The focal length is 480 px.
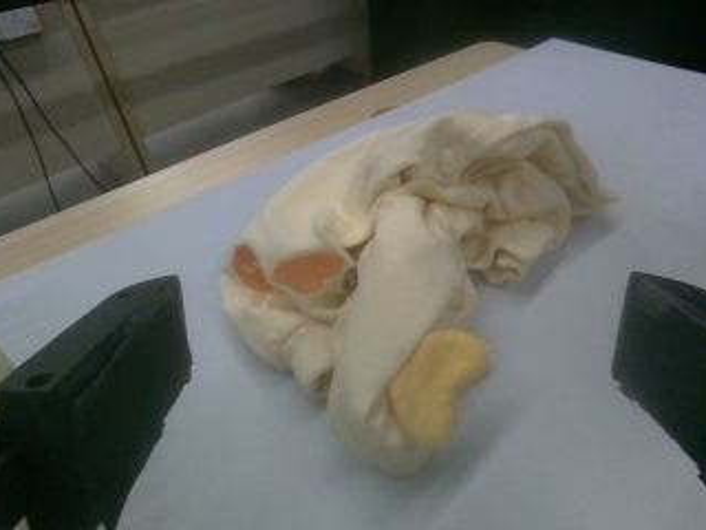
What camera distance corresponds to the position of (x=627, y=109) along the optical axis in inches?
17.56

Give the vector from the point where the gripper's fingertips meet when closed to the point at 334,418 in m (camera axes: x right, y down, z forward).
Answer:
(-0.017, 0.055, 0.080)

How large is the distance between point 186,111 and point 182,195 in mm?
1201

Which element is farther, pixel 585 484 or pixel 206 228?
pixel 206 228

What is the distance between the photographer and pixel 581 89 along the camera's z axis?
484 millimetres

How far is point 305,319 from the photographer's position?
9.78 inches

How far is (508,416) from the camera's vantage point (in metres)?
0.229

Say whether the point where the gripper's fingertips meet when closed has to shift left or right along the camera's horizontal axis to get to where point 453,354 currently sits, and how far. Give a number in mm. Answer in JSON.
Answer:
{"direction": "right", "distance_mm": 30}

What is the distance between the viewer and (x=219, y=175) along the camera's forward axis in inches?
17.83

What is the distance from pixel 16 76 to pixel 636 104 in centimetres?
132.5

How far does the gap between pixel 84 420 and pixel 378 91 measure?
0.555 meters

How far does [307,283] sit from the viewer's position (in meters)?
0.245

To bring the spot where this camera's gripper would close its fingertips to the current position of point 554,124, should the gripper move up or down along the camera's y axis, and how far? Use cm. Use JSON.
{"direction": "up", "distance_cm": 8.2}

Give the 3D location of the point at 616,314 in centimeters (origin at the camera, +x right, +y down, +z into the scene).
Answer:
(14.9, 2.8, 26.9)

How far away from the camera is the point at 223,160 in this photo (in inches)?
18.62

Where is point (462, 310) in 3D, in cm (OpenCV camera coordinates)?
(5.0, 2.1, 21.9)

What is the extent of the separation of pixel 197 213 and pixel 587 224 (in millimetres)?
289

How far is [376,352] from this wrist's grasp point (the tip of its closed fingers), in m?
0.080

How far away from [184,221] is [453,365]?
257 mm

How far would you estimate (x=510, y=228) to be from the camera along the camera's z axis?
0.286 m

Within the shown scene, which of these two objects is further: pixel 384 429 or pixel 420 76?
pixel 420 76

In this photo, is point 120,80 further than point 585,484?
Yes

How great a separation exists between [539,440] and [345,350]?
103 mm

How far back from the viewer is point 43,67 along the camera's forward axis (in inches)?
46.84

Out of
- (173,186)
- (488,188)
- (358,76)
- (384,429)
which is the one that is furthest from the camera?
(358,76)

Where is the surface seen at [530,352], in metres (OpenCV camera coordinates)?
(0.095, 0.047, 0.256)

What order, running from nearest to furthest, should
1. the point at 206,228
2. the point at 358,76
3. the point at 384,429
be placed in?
the point at 384,429 < the point at 206,228 < the point at 358,76
